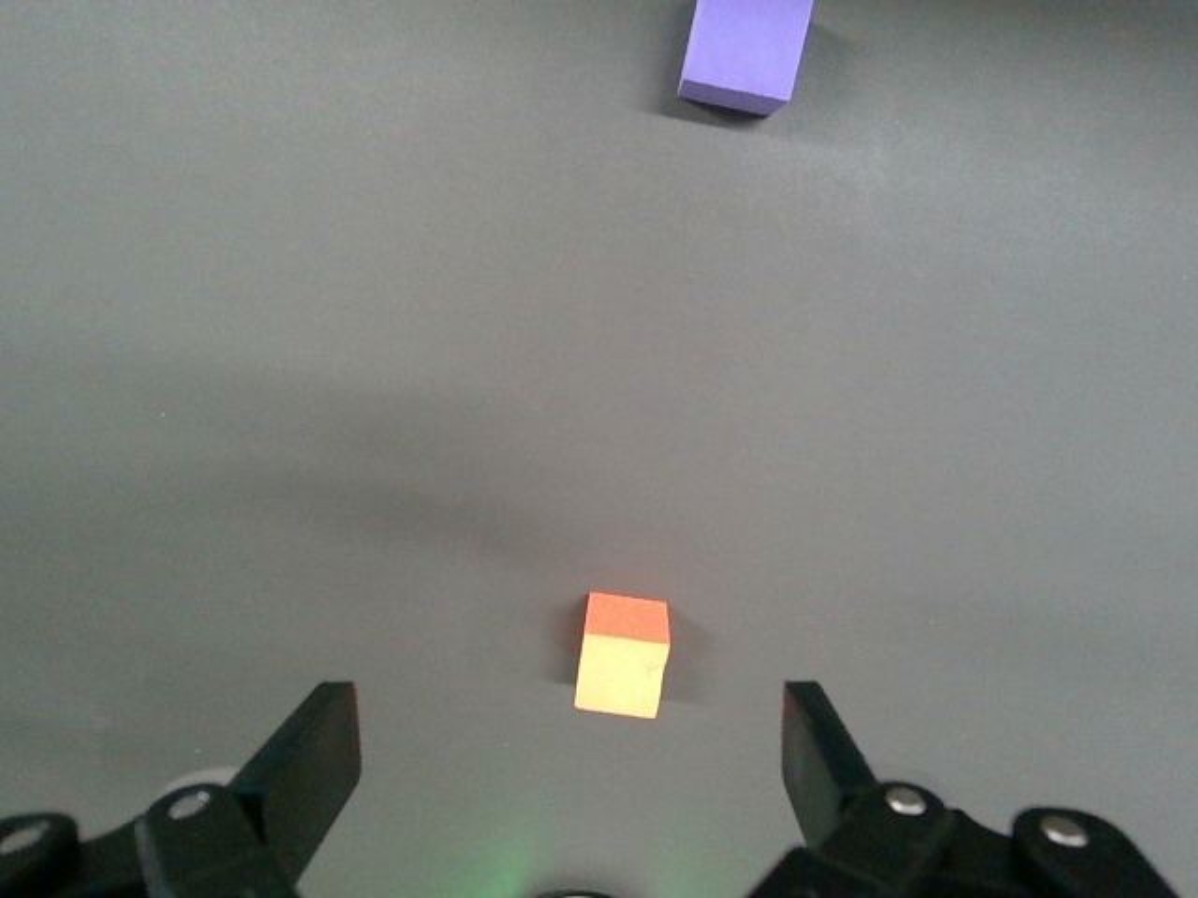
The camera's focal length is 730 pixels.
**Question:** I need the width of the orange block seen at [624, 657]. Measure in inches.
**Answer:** Just about 2.5in.

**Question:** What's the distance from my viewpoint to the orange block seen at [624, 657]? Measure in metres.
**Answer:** Around 0.509m.

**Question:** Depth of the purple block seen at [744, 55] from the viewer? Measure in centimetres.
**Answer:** Maybe 40.4cm.

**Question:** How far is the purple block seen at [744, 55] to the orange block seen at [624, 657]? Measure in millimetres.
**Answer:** They're about 388mm apart.

